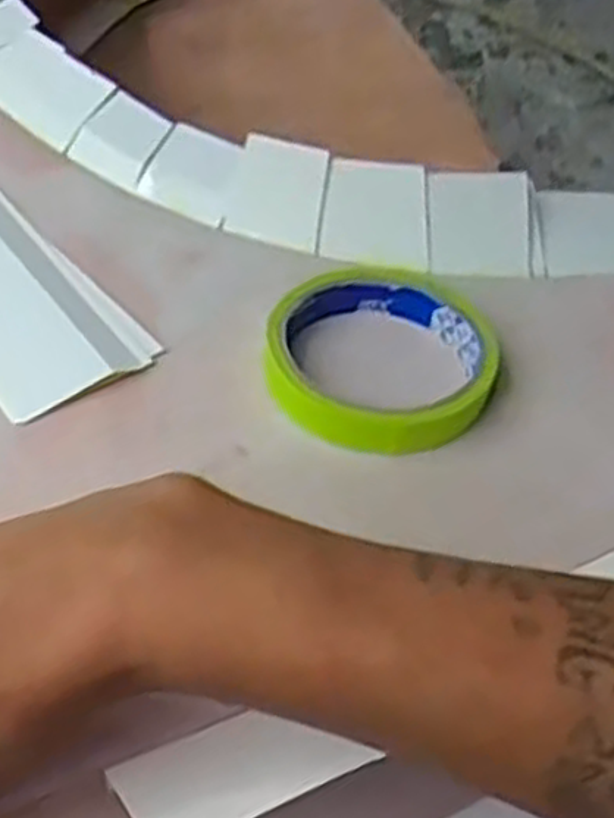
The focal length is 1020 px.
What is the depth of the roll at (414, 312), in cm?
41.2
